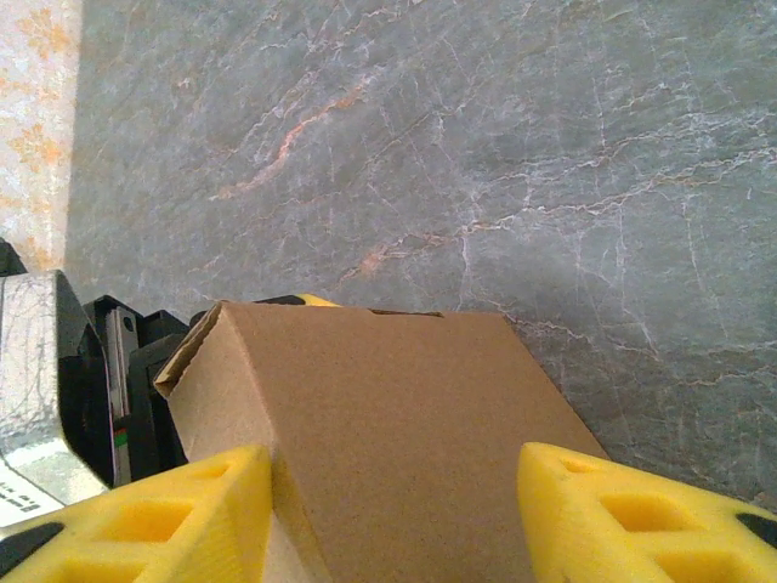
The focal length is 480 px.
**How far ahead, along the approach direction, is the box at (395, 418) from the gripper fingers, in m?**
0.021

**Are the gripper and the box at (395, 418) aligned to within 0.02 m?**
yes

